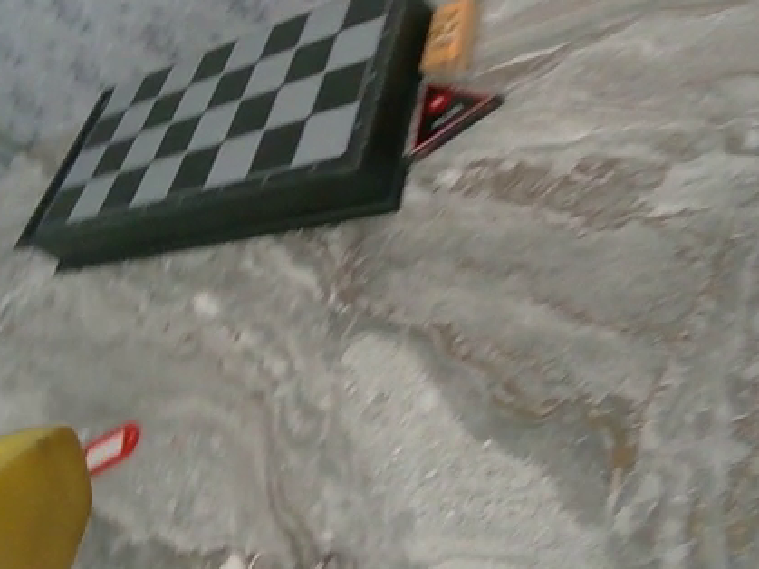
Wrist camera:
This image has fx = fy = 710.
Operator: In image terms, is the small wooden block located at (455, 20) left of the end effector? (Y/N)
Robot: N.
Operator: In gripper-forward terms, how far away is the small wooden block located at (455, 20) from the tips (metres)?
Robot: 0.42 m.
